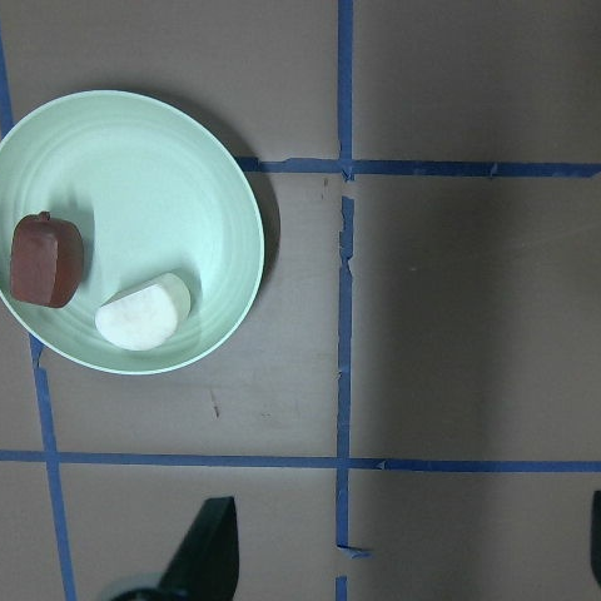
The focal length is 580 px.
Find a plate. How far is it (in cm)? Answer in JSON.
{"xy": [150, 150], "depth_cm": 40.8}
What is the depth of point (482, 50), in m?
0.395
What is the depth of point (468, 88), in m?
0.402
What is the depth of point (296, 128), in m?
0.409
